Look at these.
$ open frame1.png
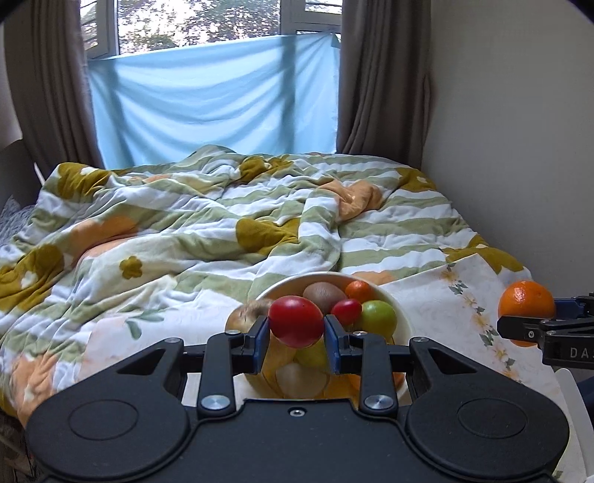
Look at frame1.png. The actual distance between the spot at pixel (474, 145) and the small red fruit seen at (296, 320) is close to 1.111 m.
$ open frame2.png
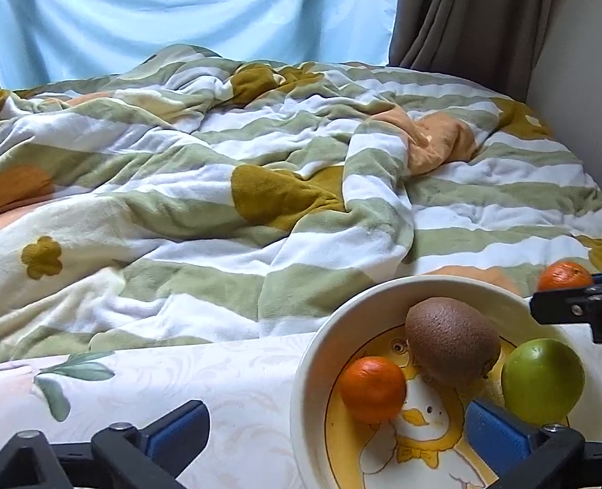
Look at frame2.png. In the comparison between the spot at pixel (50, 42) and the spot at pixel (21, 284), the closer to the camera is the spot at pixel (21, 284).
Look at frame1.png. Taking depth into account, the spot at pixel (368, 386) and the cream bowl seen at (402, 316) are 0.260 m apart.
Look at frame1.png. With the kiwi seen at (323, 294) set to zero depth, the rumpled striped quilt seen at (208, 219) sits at 0.435 m.
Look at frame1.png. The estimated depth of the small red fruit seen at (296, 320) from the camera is 0.137 m.
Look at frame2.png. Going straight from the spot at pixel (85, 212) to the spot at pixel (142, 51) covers 0.856 m.
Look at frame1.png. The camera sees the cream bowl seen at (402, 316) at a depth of 0.306 m.
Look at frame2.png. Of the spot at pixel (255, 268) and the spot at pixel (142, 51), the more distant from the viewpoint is the spot at pixel (142, 51).
